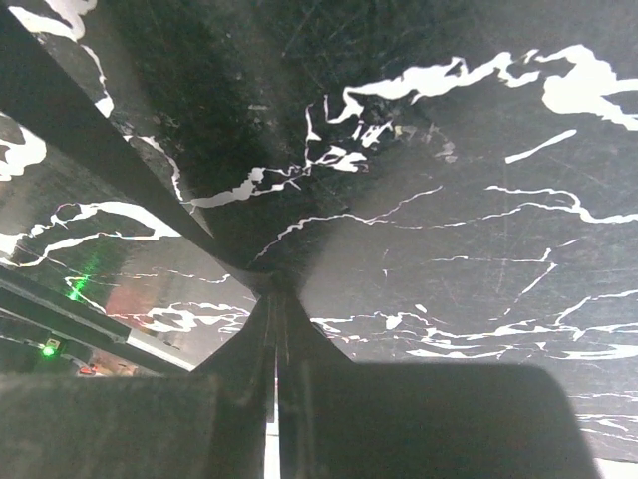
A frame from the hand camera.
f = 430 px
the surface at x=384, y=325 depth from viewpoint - 6 inches
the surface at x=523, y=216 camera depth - 4 inches
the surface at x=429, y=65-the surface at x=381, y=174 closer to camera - the surface at x=429, y=65
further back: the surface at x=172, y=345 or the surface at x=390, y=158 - the surface at x=172, y=345
